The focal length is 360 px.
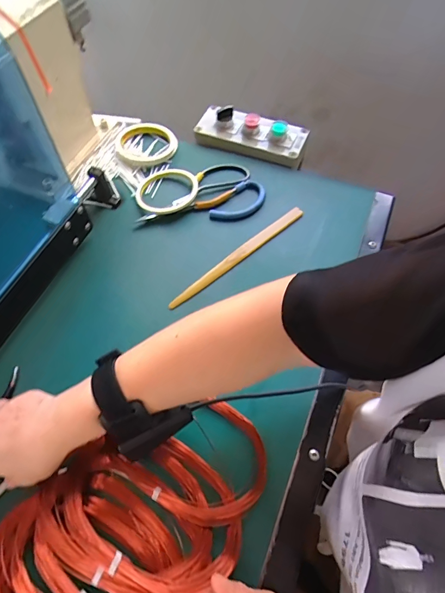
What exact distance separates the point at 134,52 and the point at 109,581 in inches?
60.67

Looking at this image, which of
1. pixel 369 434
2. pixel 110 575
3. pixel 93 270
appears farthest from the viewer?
pixel 93 270

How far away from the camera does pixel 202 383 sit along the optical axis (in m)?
0.28

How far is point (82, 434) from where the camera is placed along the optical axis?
0.28 m

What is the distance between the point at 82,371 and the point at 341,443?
37.9cm

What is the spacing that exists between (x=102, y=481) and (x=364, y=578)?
23.3 centimetres

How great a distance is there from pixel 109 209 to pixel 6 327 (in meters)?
0.25

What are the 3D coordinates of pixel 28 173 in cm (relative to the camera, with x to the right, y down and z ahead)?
(-27.5, -17.4, 51.4)

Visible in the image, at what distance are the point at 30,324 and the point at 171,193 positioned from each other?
26.1cm

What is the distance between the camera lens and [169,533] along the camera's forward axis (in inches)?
12.64

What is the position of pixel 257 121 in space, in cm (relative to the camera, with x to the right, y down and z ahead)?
(5.4, -27.2, 56.5)

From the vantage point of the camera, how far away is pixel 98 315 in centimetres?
49.3

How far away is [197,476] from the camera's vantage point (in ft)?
1.13

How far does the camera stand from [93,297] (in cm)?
49.0

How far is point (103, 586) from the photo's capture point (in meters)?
0.29

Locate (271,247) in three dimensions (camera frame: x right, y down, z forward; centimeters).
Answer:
(6.6, -6.6, 49.1)

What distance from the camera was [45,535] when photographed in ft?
1.00

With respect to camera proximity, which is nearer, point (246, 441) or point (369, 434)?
point (246, 441)

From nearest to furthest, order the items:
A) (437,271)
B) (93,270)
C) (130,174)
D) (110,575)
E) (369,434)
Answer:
1. (437,271)
2. (110,575)
3. (369,434)
4. (93,270)
5. (130,174)

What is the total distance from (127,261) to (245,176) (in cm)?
21.6

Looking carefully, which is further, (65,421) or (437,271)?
(65,421)

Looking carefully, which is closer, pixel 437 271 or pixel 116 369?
pixel 437 271

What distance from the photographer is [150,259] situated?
521mm
